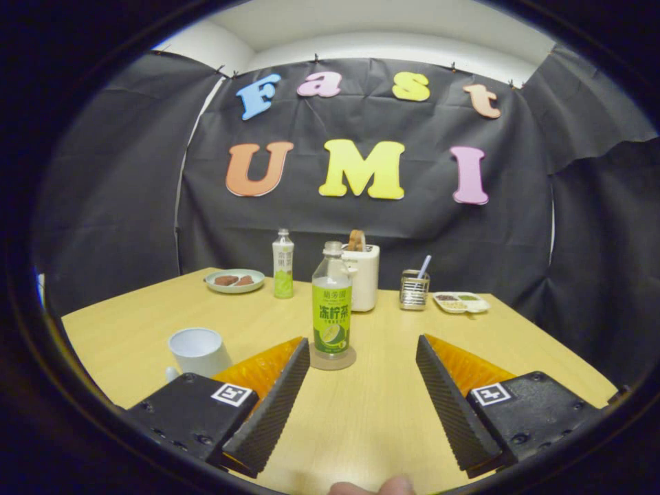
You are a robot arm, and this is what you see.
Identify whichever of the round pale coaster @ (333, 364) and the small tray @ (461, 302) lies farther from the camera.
the small tray
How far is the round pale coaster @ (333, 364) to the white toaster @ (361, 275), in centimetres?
27.5 cm
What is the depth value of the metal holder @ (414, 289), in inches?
21.3 in
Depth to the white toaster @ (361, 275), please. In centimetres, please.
53.3 cm
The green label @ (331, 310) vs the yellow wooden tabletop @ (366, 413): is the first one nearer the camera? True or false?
false
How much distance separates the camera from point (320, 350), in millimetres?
331 mm
